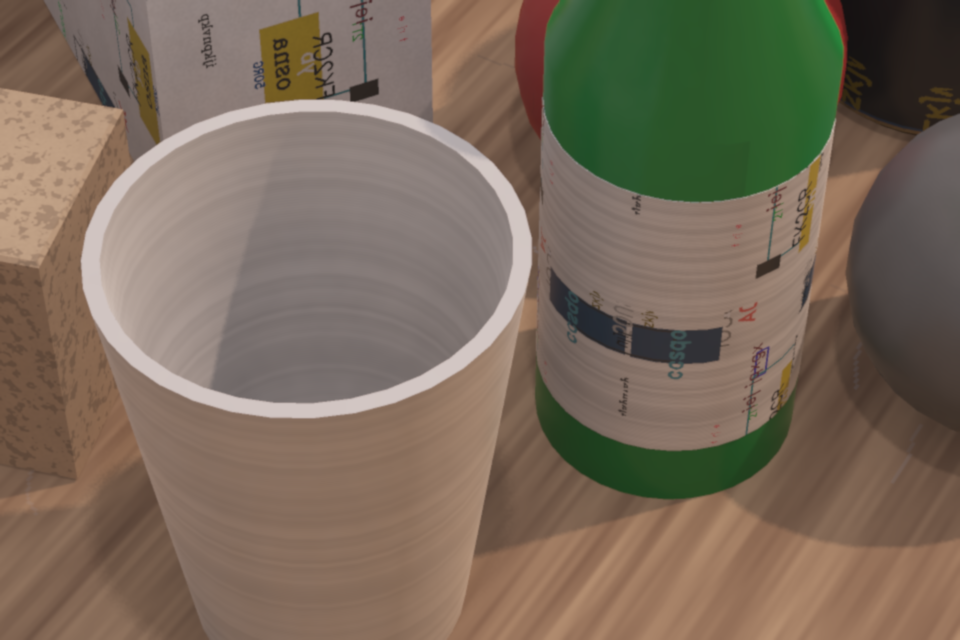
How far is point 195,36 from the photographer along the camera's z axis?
1.625 feet

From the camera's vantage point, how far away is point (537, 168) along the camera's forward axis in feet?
1.793

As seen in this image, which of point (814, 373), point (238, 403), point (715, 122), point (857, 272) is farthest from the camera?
point (814, 373)

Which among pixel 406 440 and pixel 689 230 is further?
pixel 689 230

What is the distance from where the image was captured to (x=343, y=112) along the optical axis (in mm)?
424

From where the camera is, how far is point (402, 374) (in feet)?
1.500

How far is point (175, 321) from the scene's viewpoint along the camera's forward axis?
435 mm

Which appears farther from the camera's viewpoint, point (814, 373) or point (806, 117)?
point (814, 373)

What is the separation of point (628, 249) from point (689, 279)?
1.2cm

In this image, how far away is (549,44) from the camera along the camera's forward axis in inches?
16.85

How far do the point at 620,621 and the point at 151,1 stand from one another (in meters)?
0.153

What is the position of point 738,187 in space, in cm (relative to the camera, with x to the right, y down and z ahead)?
(4.5, -2.3, 42.1)

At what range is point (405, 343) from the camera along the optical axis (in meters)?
0.452

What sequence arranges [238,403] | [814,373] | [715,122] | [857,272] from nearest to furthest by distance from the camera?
[238,403]
[715,122]
[857,272]
[814,373]

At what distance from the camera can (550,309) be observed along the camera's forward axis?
1.524 feet

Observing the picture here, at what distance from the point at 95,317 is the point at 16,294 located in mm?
62

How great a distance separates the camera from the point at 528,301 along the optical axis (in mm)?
518

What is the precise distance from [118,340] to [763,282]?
122mm

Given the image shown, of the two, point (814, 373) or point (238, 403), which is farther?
point (814, 373)

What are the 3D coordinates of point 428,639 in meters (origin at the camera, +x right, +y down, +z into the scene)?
(-0.009, 0.059, 0.448)

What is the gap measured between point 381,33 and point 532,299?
65 mm

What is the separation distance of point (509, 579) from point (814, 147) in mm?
104

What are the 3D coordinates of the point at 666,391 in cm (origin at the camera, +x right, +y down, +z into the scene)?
(3.5, 1.3, 45.8)
